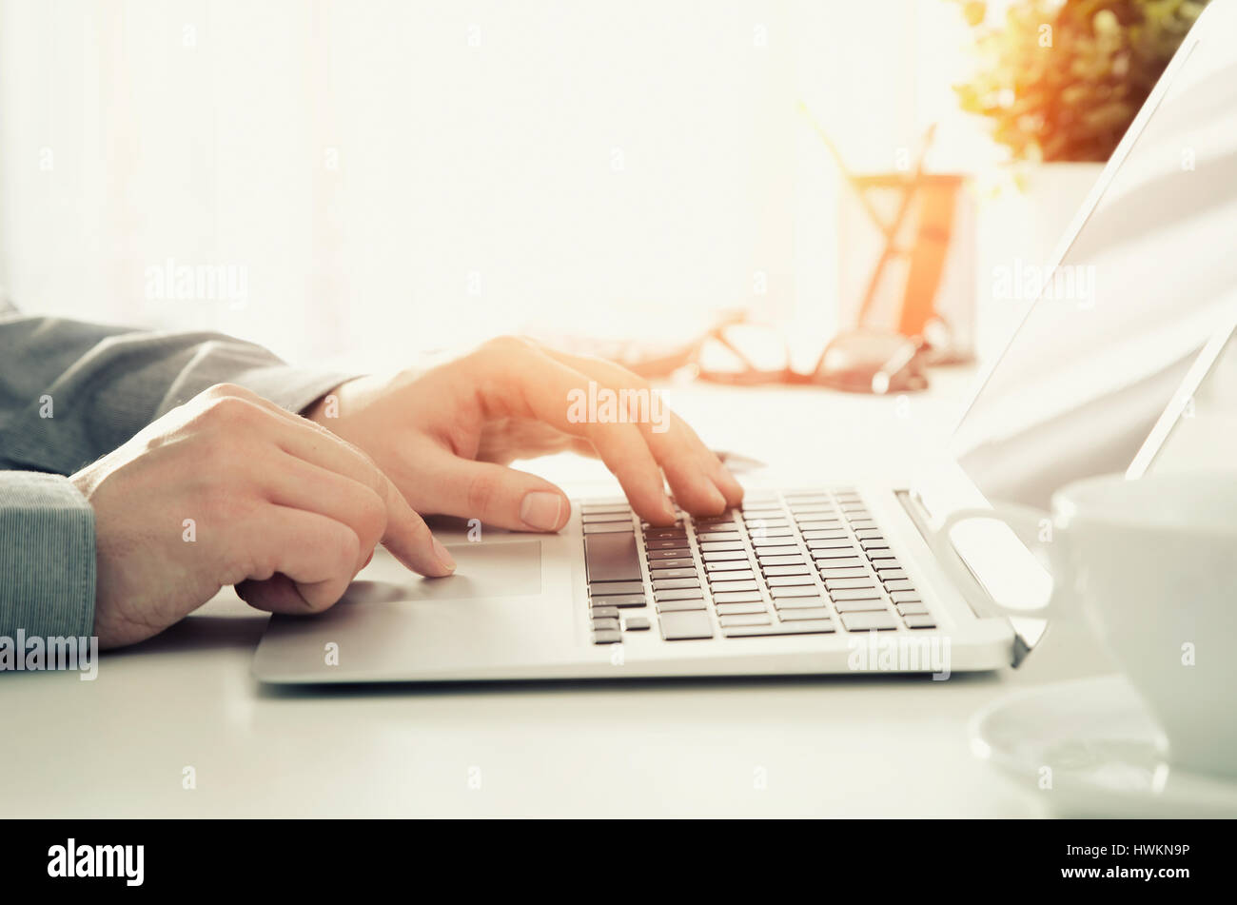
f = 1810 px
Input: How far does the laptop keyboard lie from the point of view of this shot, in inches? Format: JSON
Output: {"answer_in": 22.9}
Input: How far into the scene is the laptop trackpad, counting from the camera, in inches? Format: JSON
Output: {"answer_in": 23.1}
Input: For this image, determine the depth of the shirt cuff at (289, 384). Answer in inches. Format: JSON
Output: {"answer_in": 28.1}
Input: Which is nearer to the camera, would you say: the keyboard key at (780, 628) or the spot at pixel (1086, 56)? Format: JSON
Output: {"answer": "keyboard key at (780, 628)"}
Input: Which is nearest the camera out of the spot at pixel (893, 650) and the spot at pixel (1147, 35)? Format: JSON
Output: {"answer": "spot at pixel (893, 650)"}
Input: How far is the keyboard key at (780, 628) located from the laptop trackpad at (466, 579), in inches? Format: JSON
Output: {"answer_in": 4.6}
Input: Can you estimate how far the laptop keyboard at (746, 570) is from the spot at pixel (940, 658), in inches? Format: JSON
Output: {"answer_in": 3.5}
